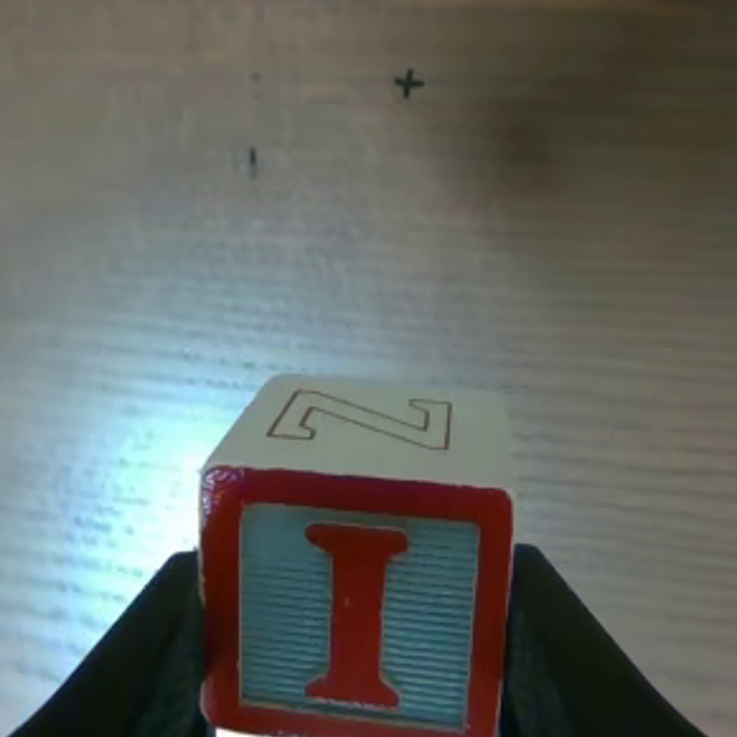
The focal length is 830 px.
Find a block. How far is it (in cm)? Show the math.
Position in the image: (354, 486)
Endpoints: (201, 554), (510, 578)
Size in pixels = √((510 − 201)² + (578 − 554)²) = 310 px
Real size ≈ 3.0 cm
Distance from the camera = focal length × real size ÷ size in pixels = 830 × 3.0 ÷ 310 = 8.0 cm
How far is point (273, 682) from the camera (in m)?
0.081
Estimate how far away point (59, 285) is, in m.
0.195
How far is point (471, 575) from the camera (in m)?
0.077
